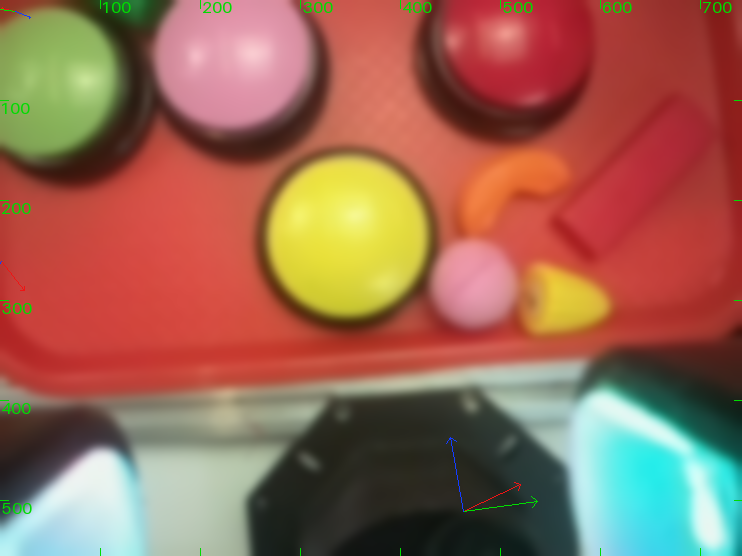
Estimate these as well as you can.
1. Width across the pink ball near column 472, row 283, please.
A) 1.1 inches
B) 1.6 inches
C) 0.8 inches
B)
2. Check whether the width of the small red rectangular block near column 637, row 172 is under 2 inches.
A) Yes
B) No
A)
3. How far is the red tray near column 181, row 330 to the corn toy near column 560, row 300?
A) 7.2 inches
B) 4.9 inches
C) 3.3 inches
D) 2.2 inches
A)
